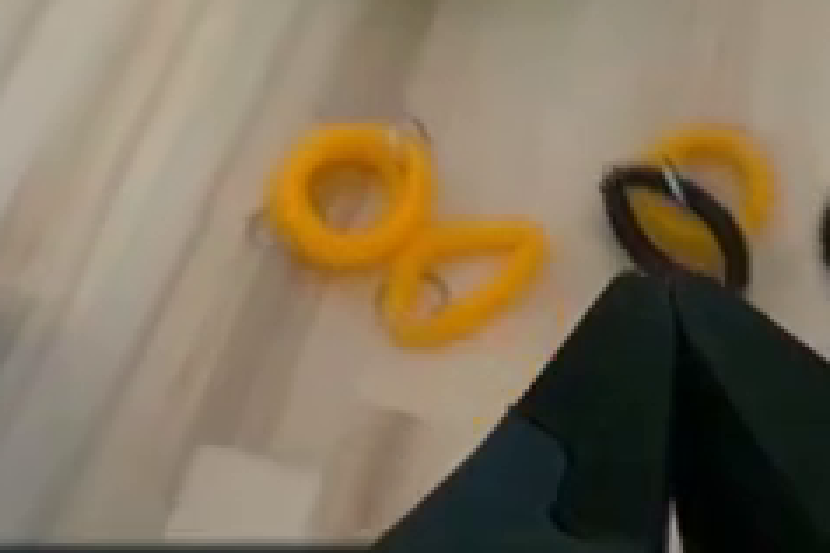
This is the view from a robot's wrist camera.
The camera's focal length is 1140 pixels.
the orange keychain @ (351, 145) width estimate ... 0.056 metres
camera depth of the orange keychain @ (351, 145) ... 0.402 metres
